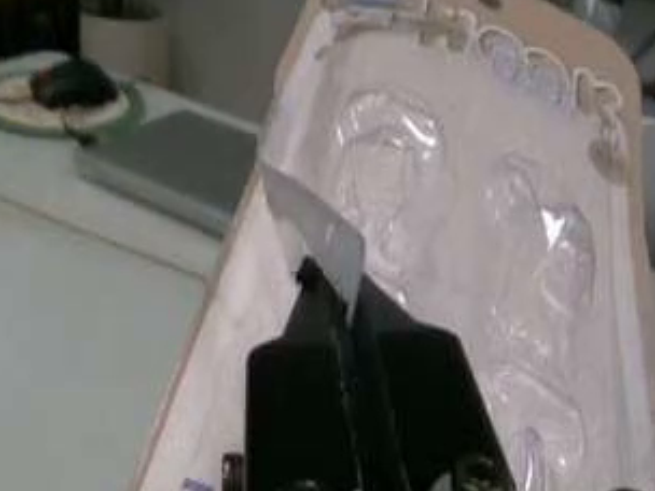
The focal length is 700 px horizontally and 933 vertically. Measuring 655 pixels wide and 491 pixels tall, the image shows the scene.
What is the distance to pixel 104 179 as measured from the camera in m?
0.69

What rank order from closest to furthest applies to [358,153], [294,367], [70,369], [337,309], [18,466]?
1. [294,367]
2. [337,309]
3. [358,153]
4. [18,466]
5. [70,369]

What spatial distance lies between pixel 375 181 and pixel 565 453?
66 millimetres

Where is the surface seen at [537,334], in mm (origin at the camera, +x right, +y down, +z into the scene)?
(49, 16, 171)

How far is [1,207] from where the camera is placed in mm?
626

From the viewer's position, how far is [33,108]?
82.4cm

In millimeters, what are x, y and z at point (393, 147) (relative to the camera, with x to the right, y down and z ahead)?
(16, -19, 188)

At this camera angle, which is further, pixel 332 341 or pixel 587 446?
pixel 587 446

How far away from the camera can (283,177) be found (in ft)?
0.57

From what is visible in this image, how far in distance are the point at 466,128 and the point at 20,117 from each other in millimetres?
723

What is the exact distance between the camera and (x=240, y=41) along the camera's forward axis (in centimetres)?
272.5

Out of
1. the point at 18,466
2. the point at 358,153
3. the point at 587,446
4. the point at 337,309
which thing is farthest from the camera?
the point at 18,466

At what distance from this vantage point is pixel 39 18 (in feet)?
5.48

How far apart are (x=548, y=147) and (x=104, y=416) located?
0.33 meters

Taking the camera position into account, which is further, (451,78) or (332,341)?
(451,78)

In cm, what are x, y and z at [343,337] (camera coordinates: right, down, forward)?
(0.2, 1.2, 12.8)

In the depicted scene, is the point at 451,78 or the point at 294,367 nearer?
the point at 294,367

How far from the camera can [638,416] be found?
16.7 centimetres

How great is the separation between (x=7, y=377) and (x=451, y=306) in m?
0.38

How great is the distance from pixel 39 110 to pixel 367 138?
730 millimetres

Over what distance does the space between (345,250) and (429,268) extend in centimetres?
3.5

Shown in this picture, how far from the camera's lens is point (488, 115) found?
0.20 meters

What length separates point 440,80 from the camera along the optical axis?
20.2 centimetres
